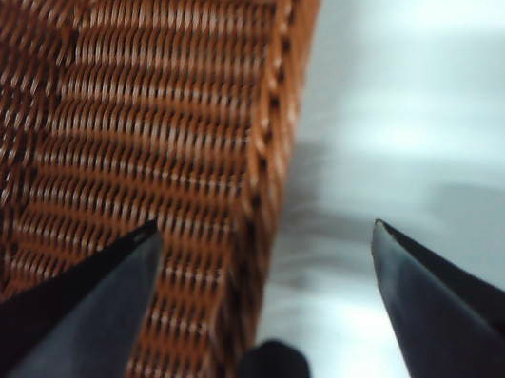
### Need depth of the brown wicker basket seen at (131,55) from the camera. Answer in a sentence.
The depth is 9.0 inches.

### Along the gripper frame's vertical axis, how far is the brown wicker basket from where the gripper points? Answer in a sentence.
It's 1.4 inches up.

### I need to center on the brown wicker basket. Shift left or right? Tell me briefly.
Looks like left.

